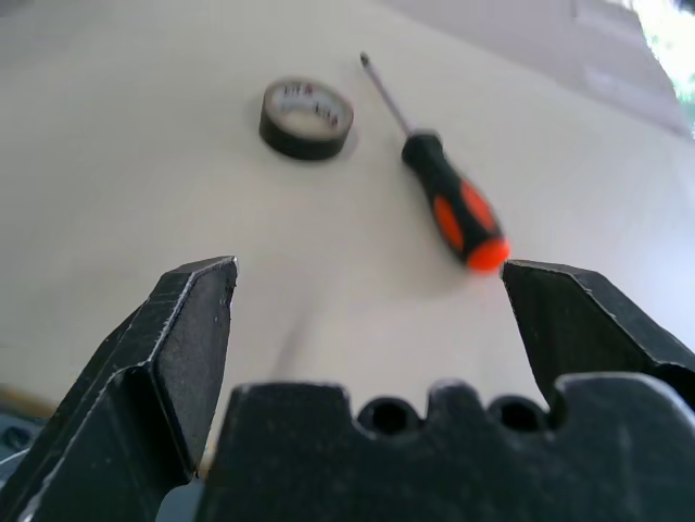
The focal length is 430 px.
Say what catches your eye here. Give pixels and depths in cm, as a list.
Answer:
- tape roll [306,119]: 23.7 cm

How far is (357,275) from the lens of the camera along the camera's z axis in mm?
194

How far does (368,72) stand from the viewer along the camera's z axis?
0.30 meters

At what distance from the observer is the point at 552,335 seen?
8.3cm

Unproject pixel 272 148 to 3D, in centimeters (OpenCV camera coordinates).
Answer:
(-3.8, -5.9, 22.9)

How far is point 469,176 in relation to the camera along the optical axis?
0.877 feet

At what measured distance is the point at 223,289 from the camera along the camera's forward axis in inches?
3.72

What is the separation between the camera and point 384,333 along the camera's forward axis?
17.9 cm

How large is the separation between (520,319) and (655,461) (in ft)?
0.18

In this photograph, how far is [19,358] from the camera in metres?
0.13

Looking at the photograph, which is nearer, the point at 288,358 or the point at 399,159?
the point at 288,358

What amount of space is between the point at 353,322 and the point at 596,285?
113 millimetres

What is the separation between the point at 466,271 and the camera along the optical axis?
8.64 inches

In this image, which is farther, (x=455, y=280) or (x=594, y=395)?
(x=455, y=280)

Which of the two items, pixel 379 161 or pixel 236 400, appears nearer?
pixel 236 400

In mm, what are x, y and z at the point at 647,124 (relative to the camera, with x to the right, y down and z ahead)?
(303, -132, 421)

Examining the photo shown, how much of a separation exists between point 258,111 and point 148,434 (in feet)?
0.70
